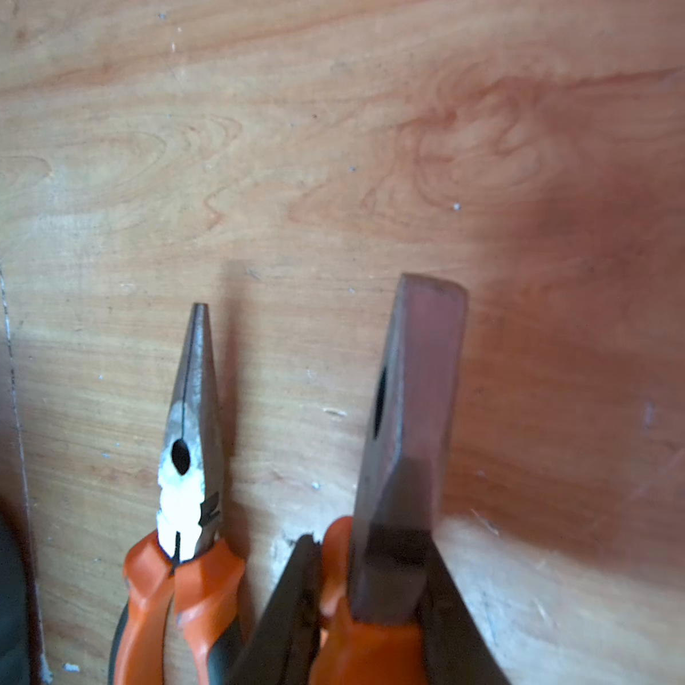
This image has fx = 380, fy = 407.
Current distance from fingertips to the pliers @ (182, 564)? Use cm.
6.4 centimetres.

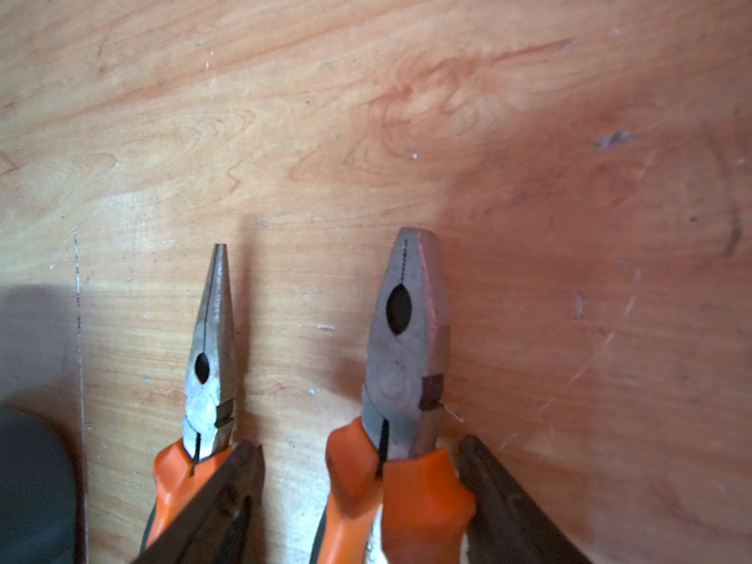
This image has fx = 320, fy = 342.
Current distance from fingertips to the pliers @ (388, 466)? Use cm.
1.6 centimetres.

